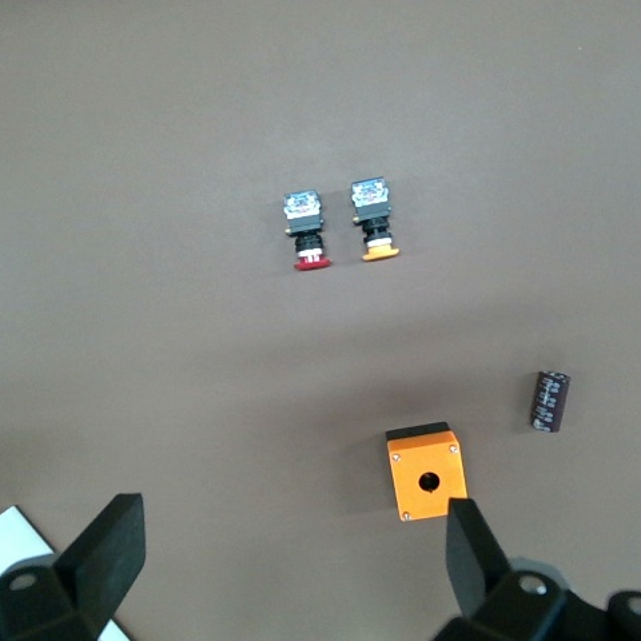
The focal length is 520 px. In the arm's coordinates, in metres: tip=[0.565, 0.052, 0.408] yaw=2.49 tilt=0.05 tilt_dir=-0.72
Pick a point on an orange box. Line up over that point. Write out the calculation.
Orange box: pixel (425, 453)
Spot straight below the gripper: (339, 334)
Error right in the image ≈ 0.090 m
Error up in the image ≈ -0.114 m
Image right, in the arm's axes = (cos(yaw), sin(yaw)) = (cos(2.49), sin(2.49)) = (-0.795, 0.606)
Image up, in the arm's axes = (-sin(yaw), cos(yaw)) = (-0.606, -0.795)
Move = error right * image right + error up * image up = 0.090 * (-0.795, 0.606) + (-0.114) * (-0.606, -0.795) = (-0.002, 0.145) m
New position = tip + move = (0.565, 0.052) + (-0.002, 0.145) = (0.563, 0.197) m
Length of the move = sqrt((-0.002)^2 + 0.145^2) = 0.145 m
Lined up already (within 0.02 m)? 0.145 >= 0.02, so no
